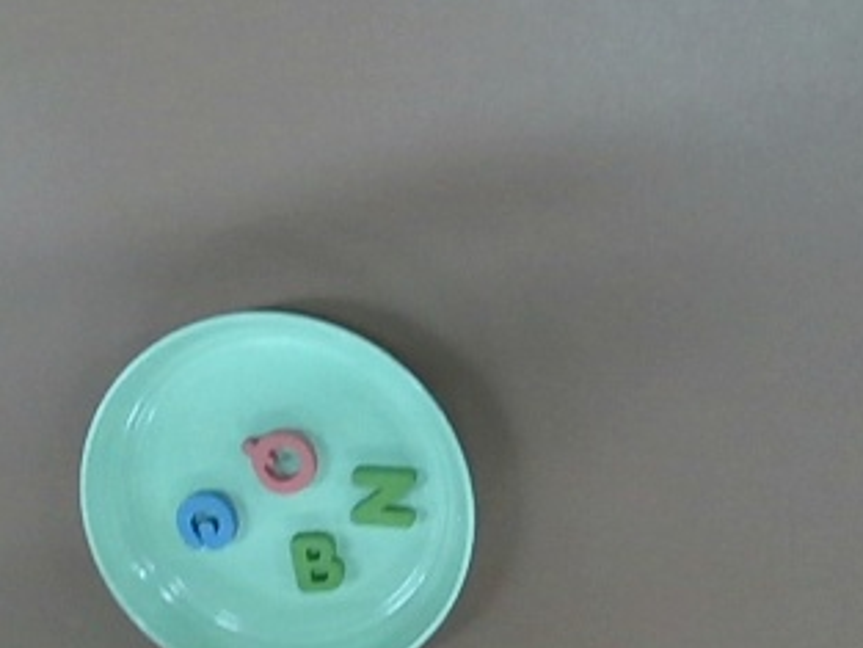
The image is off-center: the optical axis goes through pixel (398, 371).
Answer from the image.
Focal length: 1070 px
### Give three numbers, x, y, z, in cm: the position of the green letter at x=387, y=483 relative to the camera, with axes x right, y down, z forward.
(-0.5, 5.6, 53.0)

